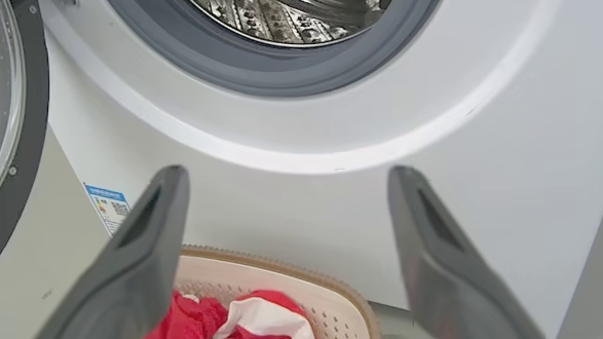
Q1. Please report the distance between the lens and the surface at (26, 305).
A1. 72.9cm

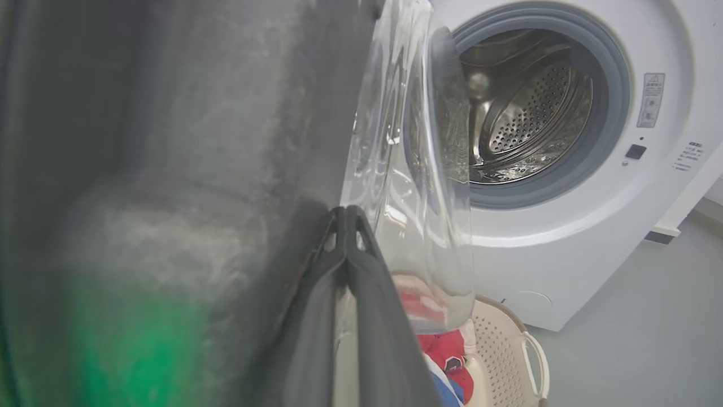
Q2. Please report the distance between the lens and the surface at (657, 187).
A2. 42.7cm

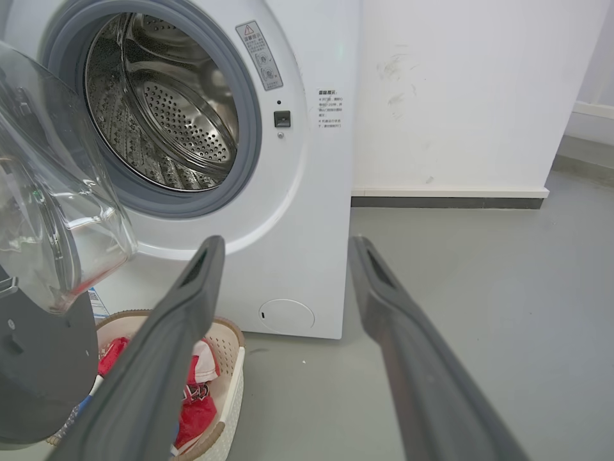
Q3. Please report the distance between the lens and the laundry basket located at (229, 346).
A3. 58.1cm

